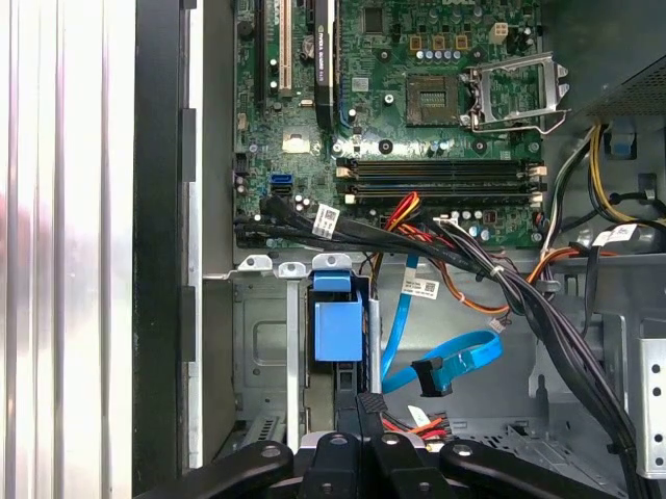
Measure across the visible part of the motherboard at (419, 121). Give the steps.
Actual size ~ 23.4 cm
Edge pixels: (237, 120), (537, 123)
Size in pixels = sqrt((537 - 237)**2 + (123 - 120)**2) = 300 px
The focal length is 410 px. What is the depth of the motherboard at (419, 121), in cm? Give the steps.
Depth = focal length * actual size / size in pixels = 410 * 23.4 / 300 = 32.0 cm
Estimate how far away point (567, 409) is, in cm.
29.9
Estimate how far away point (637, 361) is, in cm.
18.1
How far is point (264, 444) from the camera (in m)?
0.110
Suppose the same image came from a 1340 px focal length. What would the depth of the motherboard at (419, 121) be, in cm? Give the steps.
Depth = focal length * actual size / size in pixels = 1340 * 23.4 / 300 = 104.5 cm
